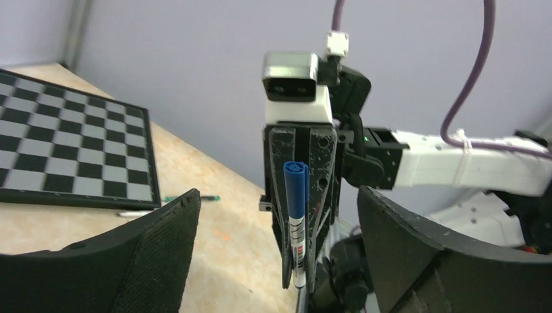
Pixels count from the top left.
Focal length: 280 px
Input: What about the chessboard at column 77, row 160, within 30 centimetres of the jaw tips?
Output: no
